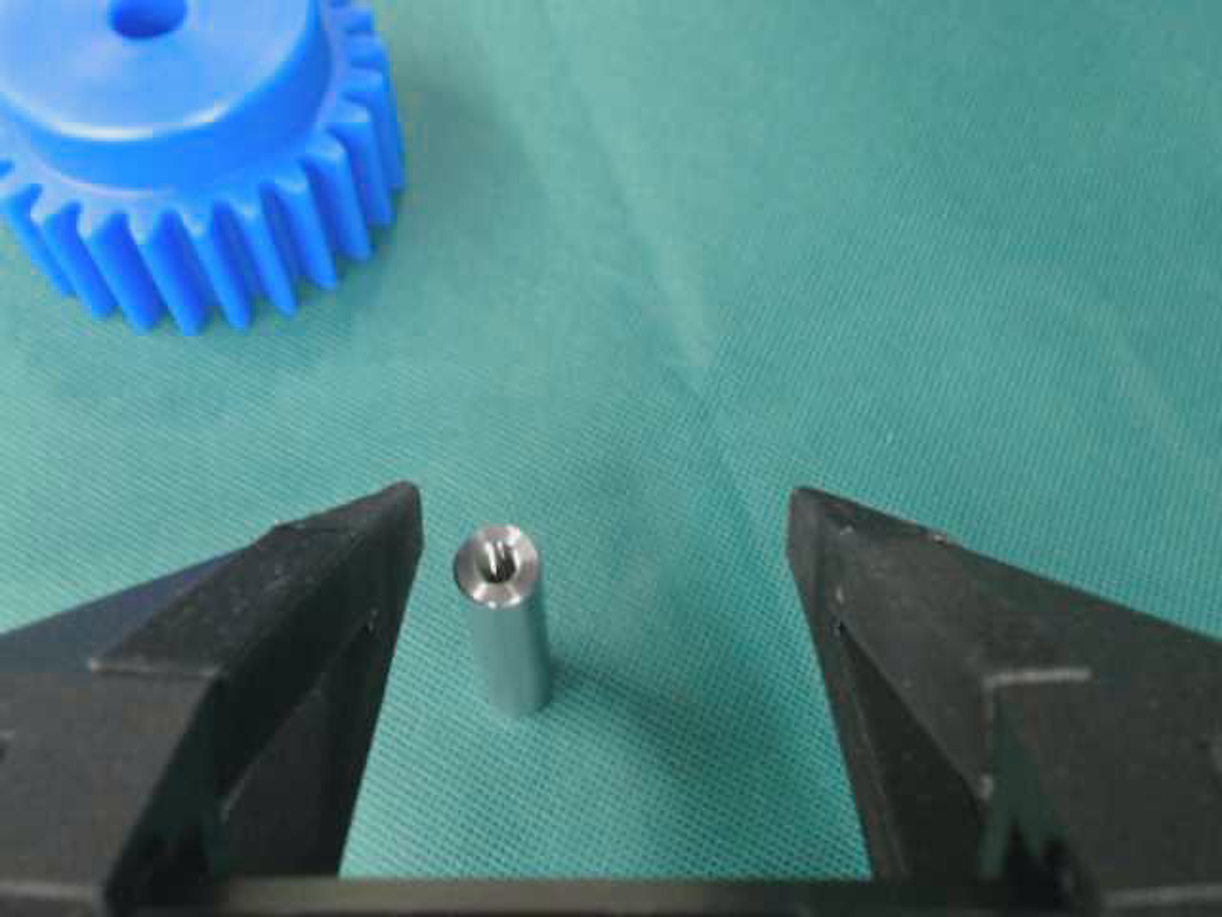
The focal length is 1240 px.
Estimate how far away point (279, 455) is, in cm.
22.9
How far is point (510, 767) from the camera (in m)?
0.20
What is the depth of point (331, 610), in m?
0.13
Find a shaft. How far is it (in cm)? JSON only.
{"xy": [503, 621], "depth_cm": 16.9}
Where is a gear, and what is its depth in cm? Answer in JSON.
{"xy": [189, 142], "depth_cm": 21.3}
